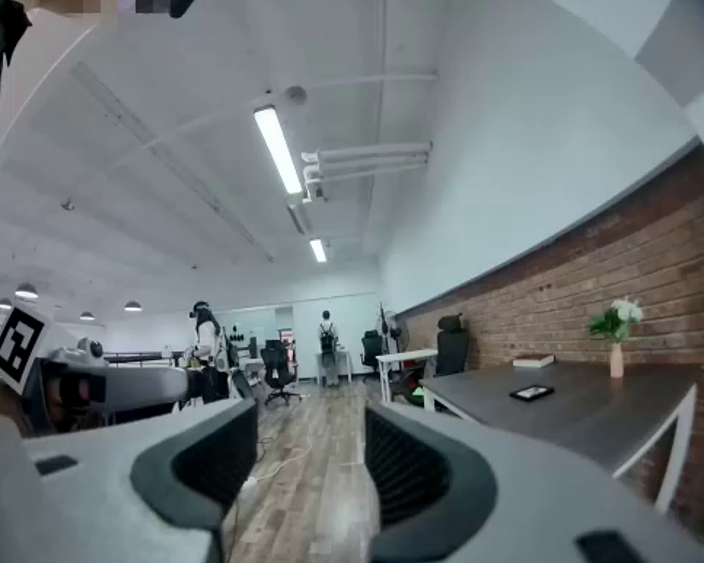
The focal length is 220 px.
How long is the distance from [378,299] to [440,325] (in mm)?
3081

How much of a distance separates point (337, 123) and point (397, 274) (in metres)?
2.807

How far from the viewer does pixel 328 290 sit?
529.2 cm

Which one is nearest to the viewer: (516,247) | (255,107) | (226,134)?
(516,247)

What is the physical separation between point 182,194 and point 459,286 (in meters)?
3.754

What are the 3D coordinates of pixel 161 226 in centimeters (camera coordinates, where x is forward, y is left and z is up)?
(303.1, 333.9, 106.6)

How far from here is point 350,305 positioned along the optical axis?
531.0 centimetres

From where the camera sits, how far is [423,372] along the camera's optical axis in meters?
2.463

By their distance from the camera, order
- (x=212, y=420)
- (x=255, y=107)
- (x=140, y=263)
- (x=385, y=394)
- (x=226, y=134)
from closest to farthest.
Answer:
(x=212, y=420)
(x=255, y=107)
(x=226, y=134)
(x=385, y=394)
(x=140, y=263)

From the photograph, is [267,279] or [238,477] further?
[267,279]

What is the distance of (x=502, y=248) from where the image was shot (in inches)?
55.56

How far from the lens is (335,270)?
546.3cm

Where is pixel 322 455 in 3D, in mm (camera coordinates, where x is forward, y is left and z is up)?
(1691, 216, -1613)

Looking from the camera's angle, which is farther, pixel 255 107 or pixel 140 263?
pixel 140 263

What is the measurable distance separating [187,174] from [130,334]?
153.34 inches

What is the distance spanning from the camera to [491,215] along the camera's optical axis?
1.457m

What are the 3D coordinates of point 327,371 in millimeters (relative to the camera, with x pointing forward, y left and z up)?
(4781, 530, -2050)

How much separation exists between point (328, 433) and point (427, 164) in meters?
3.170

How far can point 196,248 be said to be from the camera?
4.027 meters

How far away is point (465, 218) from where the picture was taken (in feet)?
5.903

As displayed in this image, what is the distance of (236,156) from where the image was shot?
2.347 m

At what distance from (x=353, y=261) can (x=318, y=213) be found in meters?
2.089

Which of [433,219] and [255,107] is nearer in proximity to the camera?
[255,107]
